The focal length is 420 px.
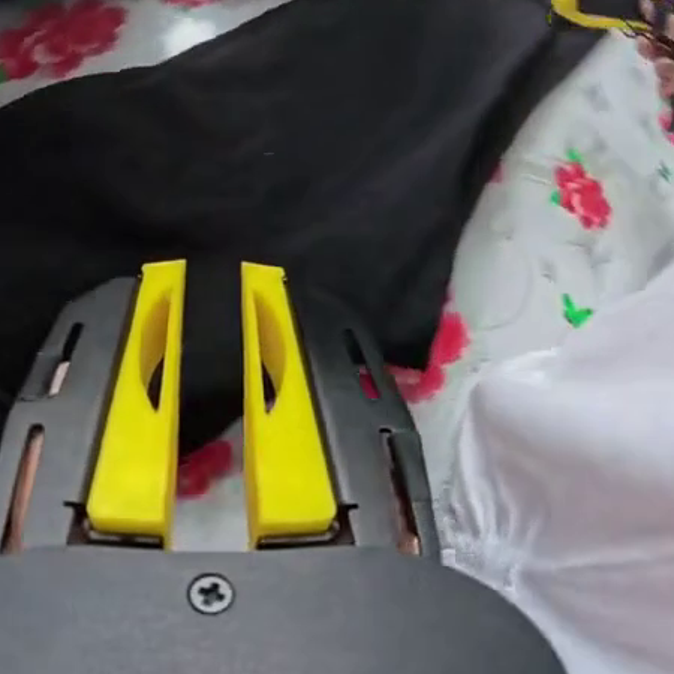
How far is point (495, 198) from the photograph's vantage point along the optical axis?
0.44 metres

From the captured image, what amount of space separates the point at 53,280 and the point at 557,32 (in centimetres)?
79.3

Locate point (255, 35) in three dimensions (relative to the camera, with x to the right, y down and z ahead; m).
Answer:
(-0.079, -0.350, 0.400)

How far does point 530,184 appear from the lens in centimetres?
46.1

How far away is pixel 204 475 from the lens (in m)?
0.30

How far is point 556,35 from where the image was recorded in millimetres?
530

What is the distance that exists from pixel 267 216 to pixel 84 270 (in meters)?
0.16

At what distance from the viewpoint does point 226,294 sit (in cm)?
31.1

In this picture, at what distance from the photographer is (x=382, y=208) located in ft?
1.19

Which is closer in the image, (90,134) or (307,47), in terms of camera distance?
(90,134)

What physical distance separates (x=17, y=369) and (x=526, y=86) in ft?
2.21

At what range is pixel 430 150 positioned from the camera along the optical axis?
40.7cm

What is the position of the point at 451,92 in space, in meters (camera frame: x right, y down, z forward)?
(0.151, -0.279, 0.442)

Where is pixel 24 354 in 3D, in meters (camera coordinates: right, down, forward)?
(-0.239, 0.022, 0.265)

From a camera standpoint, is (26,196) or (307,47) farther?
(307,47)

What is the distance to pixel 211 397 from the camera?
29.3cm

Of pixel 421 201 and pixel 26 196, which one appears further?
pixel 421 201

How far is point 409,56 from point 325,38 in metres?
0.10

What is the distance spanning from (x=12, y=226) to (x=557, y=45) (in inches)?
30.72

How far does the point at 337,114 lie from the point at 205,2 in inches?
10.95

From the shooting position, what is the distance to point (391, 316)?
0.36 meters
